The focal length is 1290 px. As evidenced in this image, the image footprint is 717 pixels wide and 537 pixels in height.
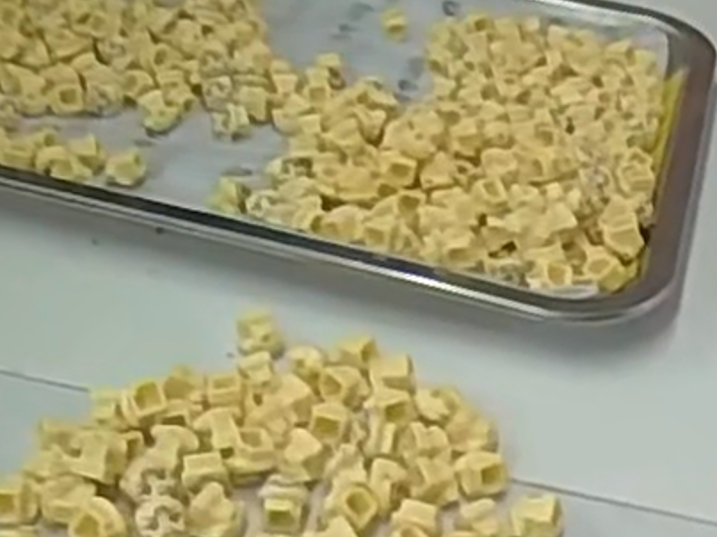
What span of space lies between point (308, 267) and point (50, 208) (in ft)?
0.34

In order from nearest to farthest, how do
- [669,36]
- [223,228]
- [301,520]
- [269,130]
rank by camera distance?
[301,520] < [223,228] < [269,130] < [669,36]

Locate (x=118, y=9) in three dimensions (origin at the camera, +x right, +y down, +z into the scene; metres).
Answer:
(-0.111, -0.120, 0.598)

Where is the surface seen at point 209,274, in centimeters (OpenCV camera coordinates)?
(-5.3, 0.2, 46.0)

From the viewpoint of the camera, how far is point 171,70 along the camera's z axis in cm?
56.0

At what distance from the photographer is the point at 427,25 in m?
0.62

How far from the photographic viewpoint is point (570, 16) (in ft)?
2.09

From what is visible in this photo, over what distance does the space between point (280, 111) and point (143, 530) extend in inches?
9.28

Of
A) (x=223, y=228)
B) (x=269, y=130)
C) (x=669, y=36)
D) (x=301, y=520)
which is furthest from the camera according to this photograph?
(x=669, y=36)

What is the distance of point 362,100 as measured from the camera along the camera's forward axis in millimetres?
538

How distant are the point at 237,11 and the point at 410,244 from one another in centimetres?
20.1

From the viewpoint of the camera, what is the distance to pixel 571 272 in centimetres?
45.3

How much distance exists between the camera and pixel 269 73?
0.56 m

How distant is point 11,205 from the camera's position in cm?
48.7

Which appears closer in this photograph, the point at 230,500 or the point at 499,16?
the point at 230,500

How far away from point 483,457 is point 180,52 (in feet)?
0.86

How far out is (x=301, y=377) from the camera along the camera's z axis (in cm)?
41.1

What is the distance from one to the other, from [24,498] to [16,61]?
0.832 ft

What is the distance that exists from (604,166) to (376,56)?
0.462ft

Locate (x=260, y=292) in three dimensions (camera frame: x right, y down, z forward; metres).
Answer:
(-0.035, 0.009, 0.459)

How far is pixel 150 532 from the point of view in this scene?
0.36 meters

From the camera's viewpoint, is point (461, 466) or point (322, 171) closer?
point (461, 466)
